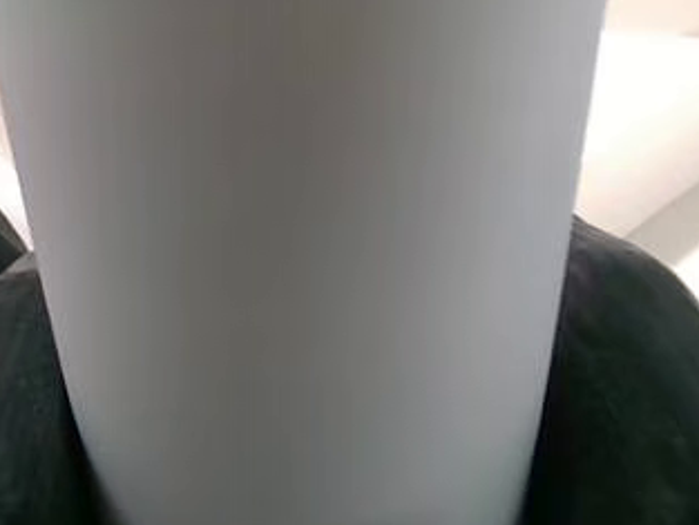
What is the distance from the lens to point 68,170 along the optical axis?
0.053 m

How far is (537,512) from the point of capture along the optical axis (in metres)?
0.070

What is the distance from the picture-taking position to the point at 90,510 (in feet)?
0.210

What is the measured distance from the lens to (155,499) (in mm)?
62

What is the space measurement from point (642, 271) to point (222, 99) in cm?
3.6

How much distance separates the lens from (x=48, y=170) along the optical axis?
54 millimetres

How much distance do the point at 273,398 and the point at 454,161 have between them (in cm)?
1.9

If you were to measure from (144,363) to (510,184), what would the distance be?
25mm

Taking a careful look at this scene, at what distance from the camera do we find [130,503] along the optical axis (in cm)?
6.3

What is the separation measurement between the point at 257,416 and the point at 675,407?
26mm

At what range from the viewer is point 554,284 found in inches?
2.52

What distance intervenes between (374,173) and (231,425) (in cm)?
1.9

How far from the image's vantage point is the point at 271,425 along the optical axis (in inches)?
2.30

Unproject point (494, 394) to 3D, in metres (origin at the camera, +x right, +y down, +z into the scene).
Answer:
(0.009, 0.009, 0.064)

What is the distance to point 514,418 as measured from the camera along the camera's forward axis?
66 mm

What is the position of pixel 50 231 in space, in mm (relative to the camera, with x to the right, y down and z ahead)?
(-19, -2, 56)

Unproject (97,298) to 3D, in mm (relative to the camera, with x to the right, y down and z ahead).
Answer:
(-16, 2, 56)
